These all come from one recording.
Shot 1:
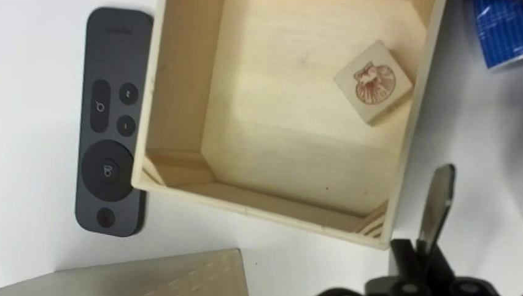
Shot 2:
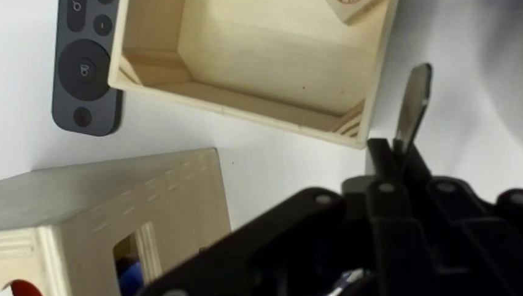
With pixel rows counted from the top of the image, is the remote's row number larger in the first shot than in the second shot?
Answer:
yes
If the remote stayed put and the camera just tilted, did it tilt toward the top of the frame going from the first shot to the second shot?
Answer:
no
